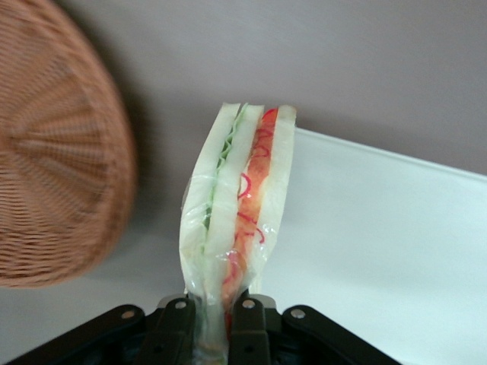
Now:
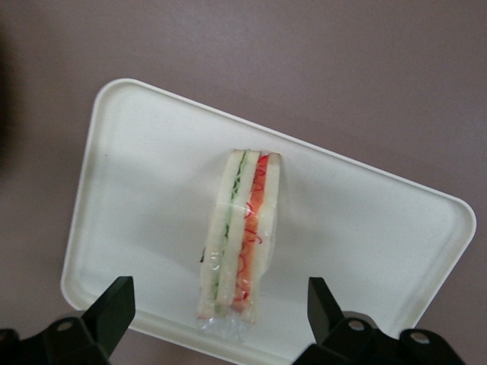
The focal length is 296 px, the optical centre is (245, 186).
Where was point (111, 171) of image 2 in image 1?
hidden
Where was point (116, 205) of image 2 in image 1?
hidden
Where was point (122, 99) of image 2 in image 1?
hidden
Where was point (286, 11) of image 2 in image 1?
[450, 39]
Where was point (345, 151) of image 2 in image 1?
out of view
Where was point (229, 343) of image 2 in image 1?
hidden
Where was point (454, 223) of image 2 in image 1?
out of view
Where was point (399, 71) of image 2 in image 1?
out of view
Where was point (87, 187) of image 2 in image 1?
hidden
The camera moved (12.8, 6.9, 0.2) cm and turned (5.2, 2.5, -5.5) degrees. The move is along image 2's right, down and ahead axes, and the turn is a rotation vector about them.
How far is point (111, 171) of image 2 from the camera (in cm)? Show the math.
Same point in image 1: hidden, so can't triangulate
Depth ≈ 29.7 cm
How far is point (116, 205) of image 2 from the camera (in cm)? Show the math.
Same point in image 1: hidden, so can't triangulate
Depth ≈ 30.7 cm
